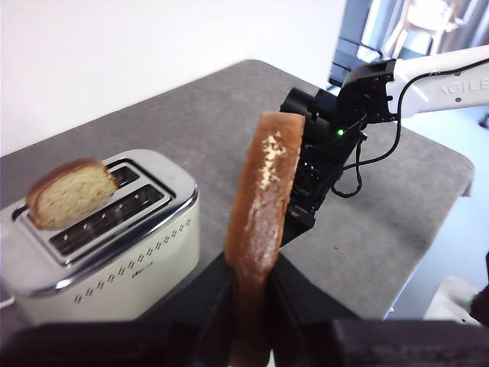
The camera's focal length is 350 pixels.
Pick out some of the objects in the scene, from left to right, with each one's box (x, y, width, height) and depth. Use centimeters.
- white toaster: [1, 150, 198, 174], 40.4 cm
- toasted bread slice: [26, 158, 92, 71], 43.8 cm

